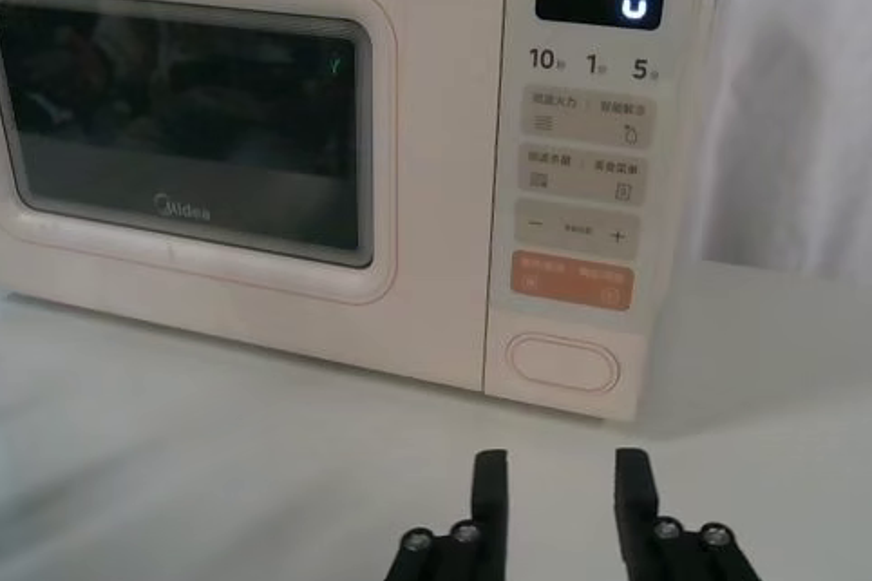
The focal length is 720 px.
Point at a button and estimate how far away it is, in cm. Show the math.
Position in the image: (565, 361)
Opposite edges: (506, 353), (618, 373)
Apparent size = √((618 − 506)² + (373 − 353)²) = 114 px
True size ≈ 5.7 cm
Distance from the camera = focal length × true size / apparent size = 720 × 5.7 / 114 = 36.0 cm
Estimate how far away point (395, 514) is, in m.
0.315
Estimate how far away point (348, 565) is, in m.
0.288
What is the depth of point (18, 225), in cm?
41.7
